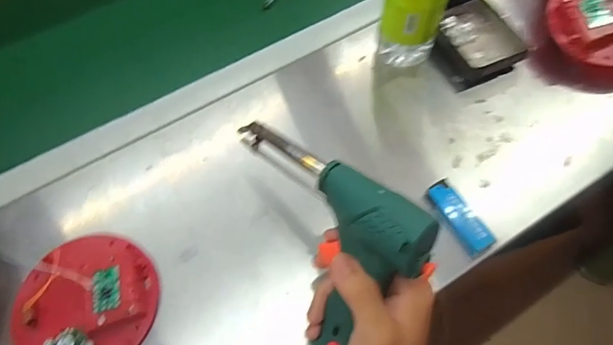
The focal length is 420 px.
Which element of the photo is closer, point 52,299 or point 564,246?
point 52,299

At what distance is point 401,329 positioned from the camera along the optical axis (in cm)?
27.3

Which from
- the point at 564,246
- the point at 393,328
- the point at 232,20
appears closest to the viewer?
the point at 393,328

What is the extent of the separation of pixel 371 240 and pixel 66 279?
0.262 metres

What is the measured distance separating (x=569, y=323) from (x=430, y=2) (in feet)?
3.510

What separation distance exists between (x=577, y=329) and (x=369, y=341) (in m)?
1.123

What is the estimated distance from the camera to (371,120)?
54.6 cm

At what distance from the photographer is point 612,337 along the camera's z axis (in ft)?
3.548

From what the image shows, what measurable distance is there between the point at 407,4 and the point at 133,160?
319mm

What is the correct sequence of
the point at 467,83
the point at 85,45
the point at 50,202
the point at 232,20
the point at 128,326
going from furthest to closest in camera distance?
1. the point at 232,20
2. the point at 85,45
3. the point at 467,83
4. the point at 50,202
5. the point at 128,326

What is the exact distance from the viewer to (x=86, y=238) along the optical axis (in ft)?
1.236

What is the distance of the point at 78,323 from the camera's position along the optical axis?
33.8cm

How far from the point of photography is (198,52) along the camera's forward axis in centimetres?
84.0

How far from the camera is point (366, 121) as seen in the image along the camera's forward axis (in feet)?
1.796

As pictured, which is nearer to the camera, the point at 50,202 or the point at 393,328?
the point at 393,328

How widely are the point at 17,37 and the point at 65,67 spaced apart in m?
0.084

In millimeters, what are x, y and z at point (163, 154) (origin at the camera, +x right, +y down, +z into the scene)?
(-147, -18, 427)

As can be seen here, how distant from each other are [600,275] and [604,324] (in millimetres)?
125

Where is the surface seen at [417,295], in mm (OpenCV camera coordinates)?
(76, 85, 284)

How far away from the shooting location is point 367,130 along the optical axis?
1.811 ft

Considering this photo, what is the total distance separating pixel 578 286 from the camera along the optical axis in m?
1.121

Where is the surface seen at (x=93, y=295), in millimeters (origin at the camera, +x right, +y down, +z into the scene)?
(-177, 103, 340)
